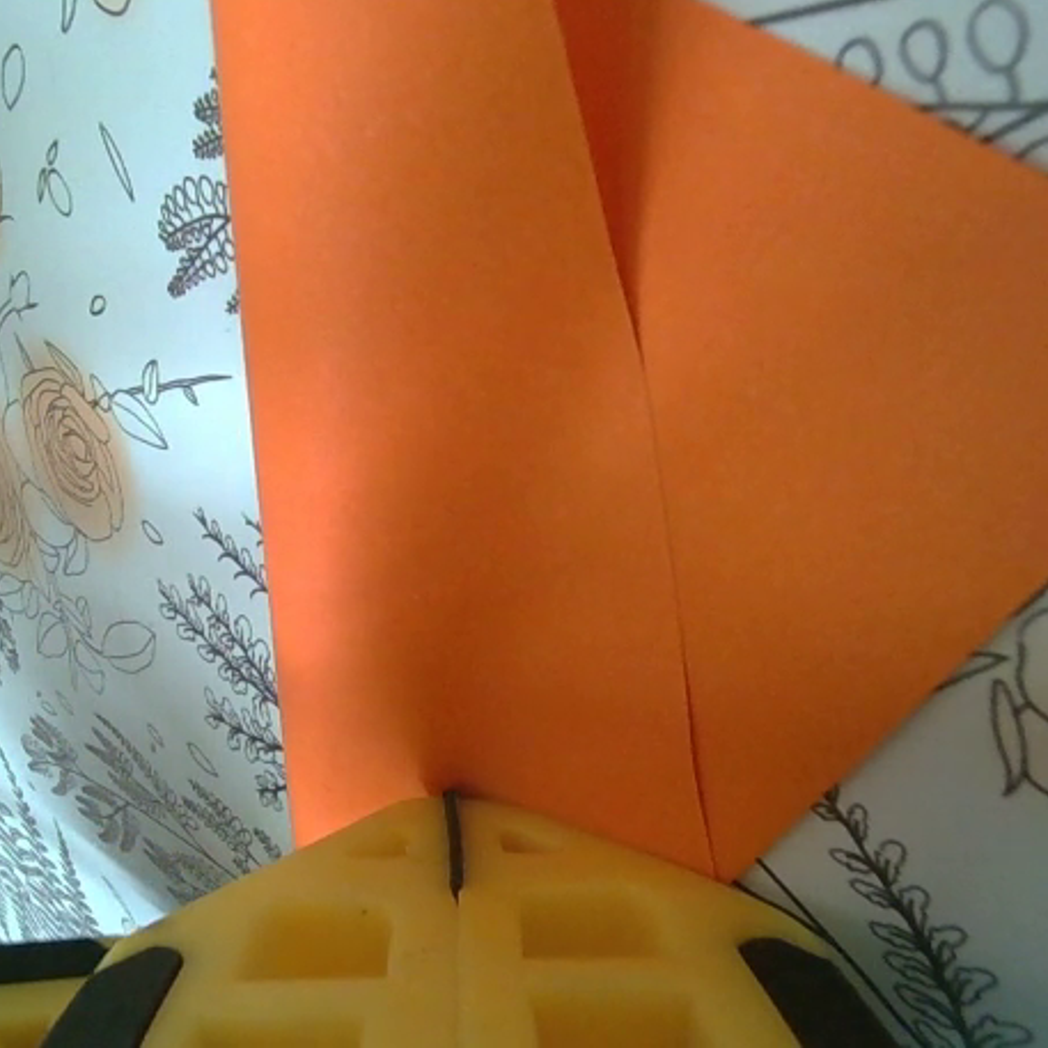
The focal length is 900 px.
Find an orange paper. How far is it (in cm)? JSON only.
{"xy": [695, 388], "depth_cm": 5.7}
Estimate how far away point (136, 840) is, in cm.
16.5
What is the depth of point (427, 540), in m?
0.08
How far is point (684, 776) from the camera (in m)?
0.07
